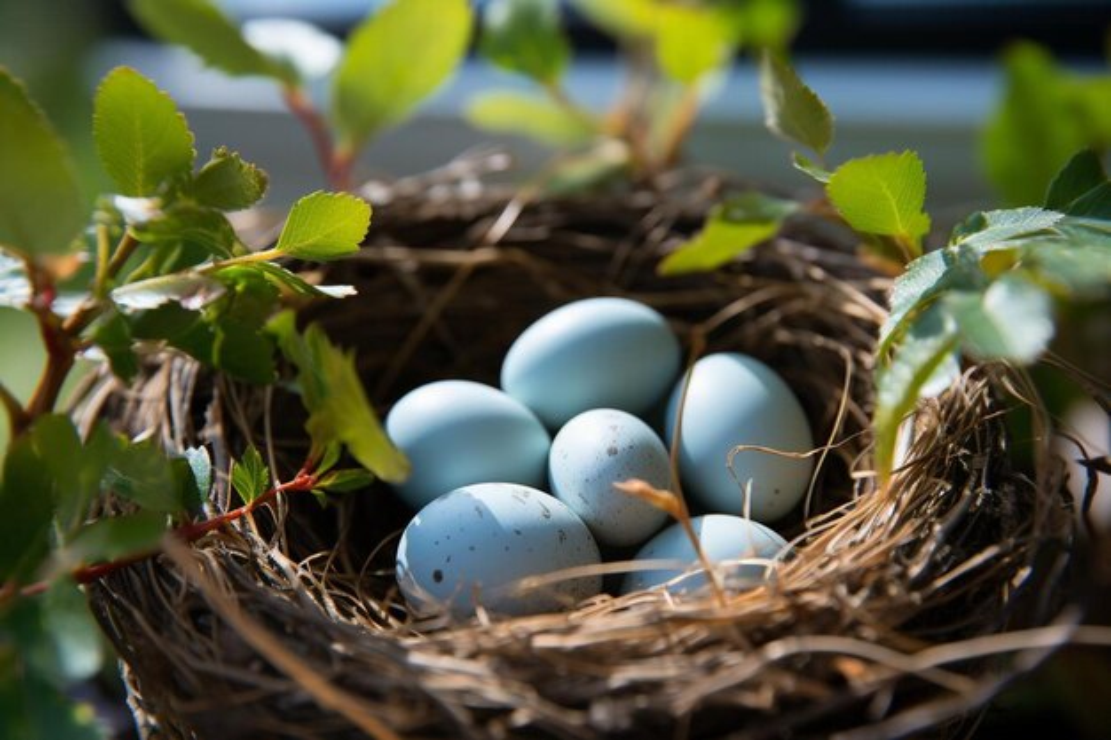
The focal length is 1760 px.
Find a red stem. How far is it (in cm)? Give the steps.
Location: (181, 535)
Edges: (0, 602), (316, 481)
Apparent size = sqrt((316 - 0)^2 + (602 - 481)^2) = 338 px
True size: about 4.6 cm
Distance = focal length * true size / apparent size = 1760 * 4.6 / 338 = 24.0 cm
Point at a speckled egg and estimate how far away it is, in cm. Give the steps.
Location: (494, 552)
Edges: (398, 556), (597, 547)
Apparent size = sqrt((597 - 398)^2 + (556 - 547)^2) = 199 px
True size: about 2.9 cm
Distance = focal length * true size / apparent size = 1760 * 2.9 / 199 = 25.6 cm
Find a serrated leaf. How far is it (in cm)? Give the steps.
Location: (909, 377)
Edges: (877, 471), (941, 307)
Apparent size = sqrt((941 - 877)^2 + (471 - 307)^2) = 176 px
True size: about 2.2 cm
Distance = focal length * true size / apparent size = 1760 * 2.2 / 176 = 22.0 cm
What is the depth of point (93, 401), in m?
0.285
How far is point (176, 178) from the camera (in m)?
0.234
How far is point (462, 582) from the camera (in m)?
0.254
